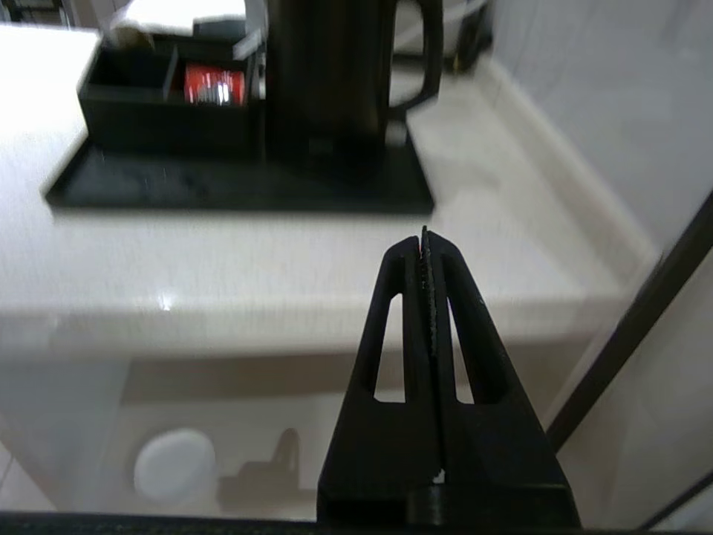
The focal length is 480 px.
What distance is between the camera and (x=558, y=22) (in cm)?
56.2

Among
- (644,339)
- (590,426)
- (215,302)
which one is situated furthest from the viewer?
(590,426)

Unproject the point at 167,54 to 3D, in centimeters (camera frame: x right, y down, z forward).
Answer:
(-20.4, -23.1, 53.2)

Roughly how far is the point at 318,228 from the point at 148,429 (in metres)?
0.434

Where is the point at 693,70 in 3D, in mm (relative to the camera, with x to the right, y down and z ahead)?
(271, -159, 370)

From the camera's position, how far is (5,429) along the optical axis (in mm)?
454

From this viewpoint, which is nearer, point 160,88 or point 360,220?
point 360,220

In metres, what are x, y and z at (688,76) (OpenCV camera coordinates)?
(0.271, -0.156, 0.375)

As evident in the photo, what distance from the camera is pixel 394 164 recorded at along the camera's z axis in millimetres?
539

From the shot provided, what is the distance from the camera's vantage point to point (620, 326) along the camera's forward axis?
45.0 centimetres

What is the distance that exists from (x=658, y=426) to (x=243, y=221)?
1.424 feet

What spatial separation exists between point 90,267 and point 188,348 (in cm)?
9.7

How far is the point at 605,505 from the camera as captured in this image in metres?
0.520

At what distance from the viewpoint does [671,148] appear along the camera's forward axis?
1.282 ft

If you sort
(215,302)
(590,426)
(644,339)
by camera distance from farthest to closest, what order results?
(590,426), (644,339), (215,302)

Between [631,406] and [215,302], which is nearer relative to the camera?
[215,302]

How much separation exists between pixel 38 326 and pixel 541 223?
0.454 meters

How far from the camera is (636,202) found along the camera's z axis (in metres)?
0.431

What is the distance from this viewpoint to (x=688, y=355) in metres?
0.402

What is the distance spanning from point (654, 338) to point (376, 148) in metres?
0.341

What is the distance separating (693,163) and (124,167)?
511mm

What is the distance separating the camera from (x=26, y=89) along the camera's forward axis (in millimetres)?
535

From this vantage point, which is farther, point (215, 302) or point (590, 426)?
point (590, 426)
